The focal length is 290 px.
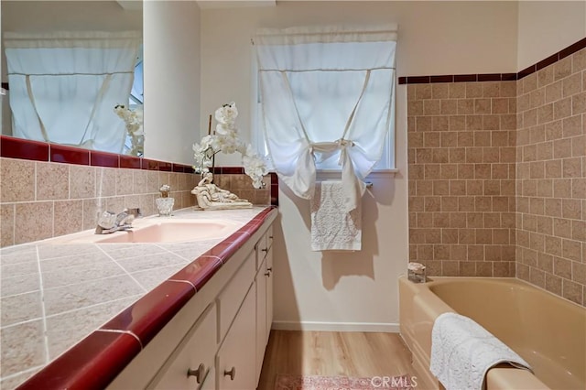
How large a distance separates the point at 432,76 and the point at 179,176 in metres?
1.81

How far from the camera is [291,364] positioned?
1.67 m

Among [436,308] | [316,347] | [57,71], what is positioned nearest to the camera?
[57,71]

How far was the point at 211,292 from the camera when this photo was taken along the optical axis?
0.60m

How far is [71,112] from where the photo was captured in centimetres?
97

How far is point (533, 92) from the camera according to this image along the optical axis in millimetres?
1797

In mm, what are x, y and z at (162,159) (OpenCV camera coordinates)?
(-728, -197, 1610)

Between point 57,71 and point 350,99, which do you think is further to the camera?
point 350,99

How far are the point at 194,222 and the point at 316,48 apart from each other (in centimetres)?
146

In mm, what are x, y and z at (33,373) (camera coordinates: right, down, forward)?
(-228, 157, 254)

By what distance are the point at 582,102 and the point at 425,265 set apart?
1.22 m

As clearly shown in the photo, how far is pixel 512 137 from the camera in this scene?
6.36ft

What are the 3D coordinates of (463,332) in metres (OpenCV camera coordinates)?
(0.63, 0.51, 1.07)

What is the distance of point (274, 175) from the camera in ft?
6.74

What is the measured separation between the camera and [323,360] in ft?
5.64

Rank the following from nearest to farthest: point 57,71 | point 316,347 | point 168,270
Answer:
point 168,270
point 57,71
point 316,347

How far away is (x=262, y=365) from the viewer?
63.4 inches

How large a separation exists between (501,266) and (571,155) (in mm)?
824

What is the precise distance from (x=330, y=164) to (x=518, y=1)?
1649 mm

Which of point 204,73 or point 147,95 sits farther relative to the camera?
point 204,73

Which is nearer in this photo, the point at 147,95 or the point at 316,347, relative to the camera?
the point at 147,95

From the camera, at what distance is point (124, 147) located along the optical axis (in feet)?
4.08

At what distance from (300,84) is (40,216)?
5.36 ft
